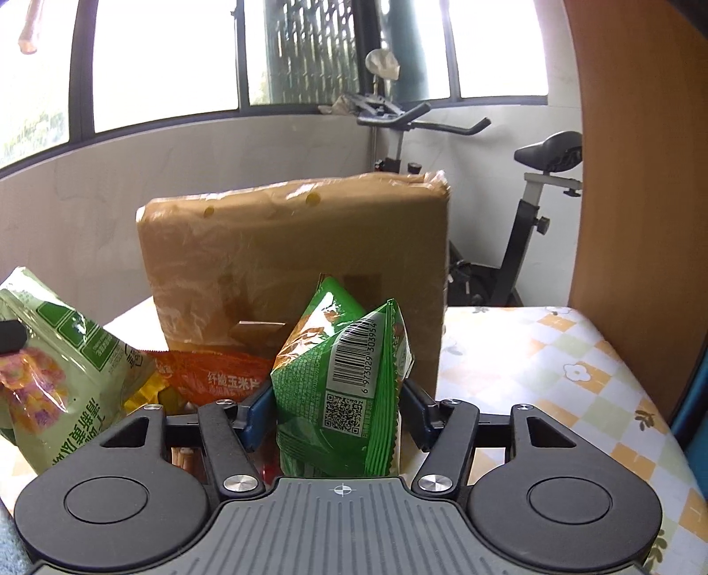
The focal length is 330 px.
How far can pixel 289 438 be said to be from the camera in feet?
0.380

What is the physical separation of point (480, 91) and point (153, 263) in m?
1.495

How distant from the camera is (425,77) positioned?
4.337ft

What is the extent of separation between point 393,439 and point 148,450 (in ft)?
0.248

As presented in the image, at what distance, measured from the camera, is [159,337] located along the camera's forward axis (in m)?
0.516

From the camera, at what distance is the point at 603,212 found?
0.420 meters

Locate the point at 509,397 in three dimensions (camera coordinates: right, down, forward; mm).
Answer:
(183, 95, 324)

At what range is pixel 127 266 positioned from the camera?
104.4 cm

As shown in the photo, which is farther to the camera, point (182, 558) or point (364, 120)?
point (364, 120)

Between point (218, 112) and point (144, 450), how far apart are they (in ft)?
4.950

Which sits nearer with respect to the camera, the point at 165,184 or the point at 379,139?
the point at 165,184

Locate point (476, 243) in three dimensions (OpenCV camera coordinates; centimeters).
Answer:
(55.9, -28.4, 129.8)

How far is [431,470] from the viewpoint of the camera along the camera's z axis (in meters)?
0.062

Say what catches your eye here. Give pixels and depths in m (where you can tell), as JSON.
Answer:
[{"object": "bright green snack packet", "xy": [345, 389], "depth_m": 0.107}, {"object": "checked tablecloth", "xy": [575, 381], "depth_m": 0.325}, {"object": "plastic-lined cardboard box", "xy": [292, 261], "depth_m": 0.247}, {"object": "orange packet", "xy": [213, 376]}]

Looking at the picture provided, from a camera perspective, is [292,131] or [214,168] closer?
[214,168]

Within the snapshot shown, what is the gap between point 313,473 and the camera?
11.2 cm

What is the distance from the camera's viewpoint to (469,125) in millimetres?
1114

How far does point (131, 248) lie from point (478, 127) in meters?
1.363
